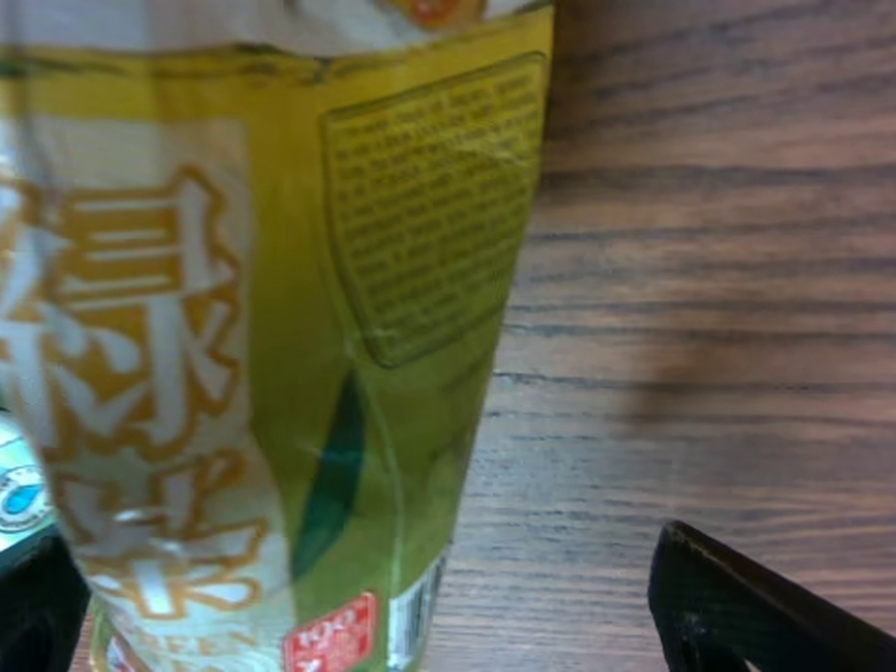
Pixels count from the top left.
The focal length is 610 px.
Hey, is the packet seen at (230,174) within 3.8 centimetres of your fingertips right now? True or false?
False.

